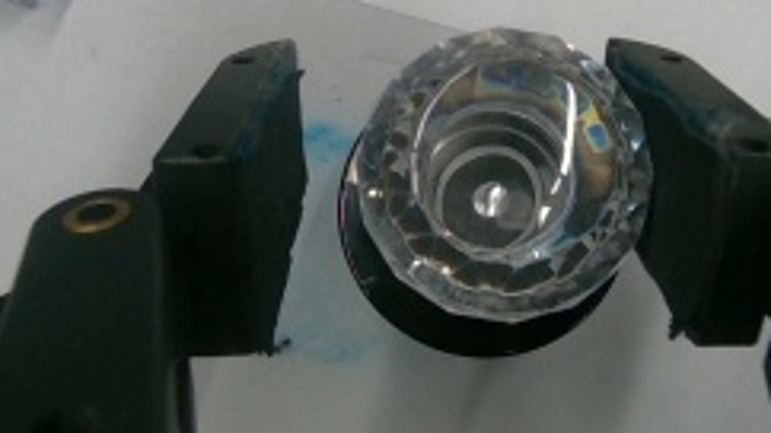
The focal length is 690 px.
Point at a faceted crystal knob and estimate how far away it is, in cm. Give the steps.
Location: (501, 170)
Edge pixels: (424, 296), (585, 55)
Size in the image = √((585 − 424)² + (296 − 55)²) = 290 px
True size ≈ 3.9 cm
Distance from the camera = focal length × true size ÷ size in the image = 690 × 3.9 ÷ 290 = 9.3 cm
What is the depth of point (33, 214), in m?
0.15
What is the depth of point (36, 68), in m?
0.16
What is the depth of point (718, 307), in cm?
8.4
